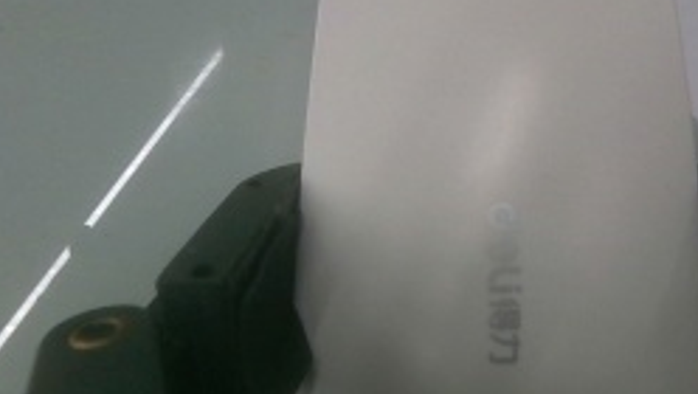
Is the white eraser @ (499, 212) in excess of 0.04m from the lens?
yes

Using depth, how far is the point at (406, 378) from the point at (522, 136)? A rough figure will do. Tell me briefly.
~0.04m

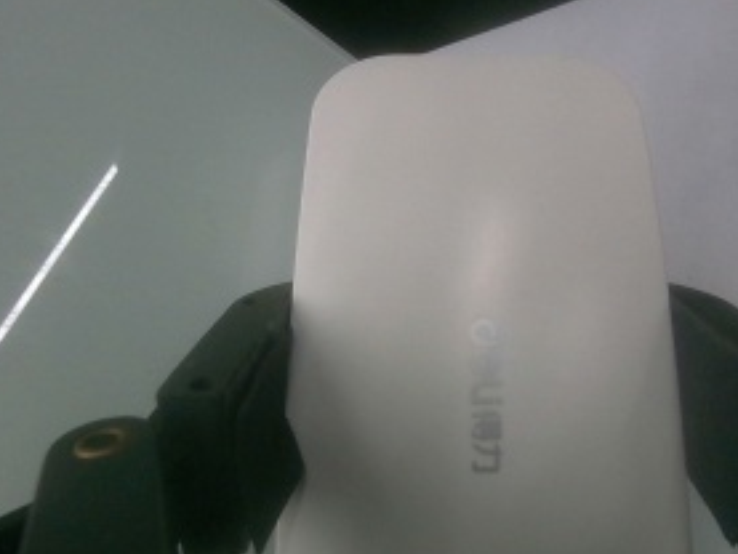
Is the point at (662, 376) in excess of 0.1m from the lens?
no

